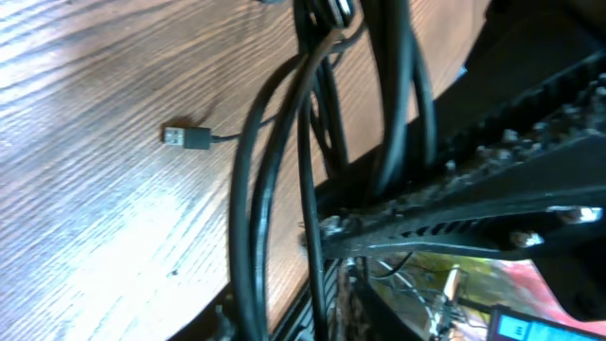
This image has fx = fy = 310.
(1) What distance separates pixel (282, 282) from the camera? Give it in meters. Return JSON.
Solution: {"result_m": 0.344}
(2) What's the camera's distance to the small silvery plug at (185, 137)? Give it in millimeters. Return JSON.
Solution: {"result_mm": 212}
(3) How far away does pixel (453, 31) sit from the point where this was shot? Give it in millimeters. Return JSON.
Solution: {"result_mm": 606}
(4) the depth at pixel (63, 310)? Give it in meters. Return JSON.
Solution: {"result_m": 0.179}
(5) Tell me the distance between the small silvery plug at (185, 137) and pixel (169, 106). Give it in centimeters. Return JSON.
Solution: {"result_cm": 2.3}
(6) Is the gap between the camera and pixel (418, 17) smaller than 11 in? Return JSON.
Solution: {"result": false}
